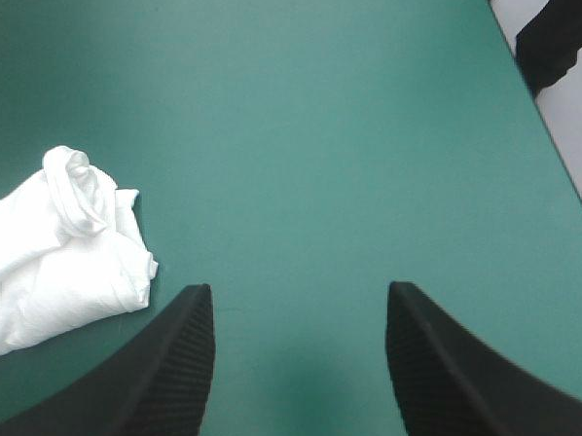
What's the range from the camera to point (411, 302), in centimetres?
about 10.6 centimetres

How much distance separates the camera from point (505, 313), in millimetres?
about 364 millimetres

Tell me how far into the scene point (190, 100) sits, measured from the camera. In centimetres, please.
about 41.6 centimetres

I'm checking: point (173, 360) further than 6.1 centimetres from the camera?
yes

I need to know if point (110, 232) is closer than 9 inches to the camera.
no

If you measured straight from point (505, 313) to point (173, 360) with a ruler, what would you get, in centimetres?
about 33.0 centimetres

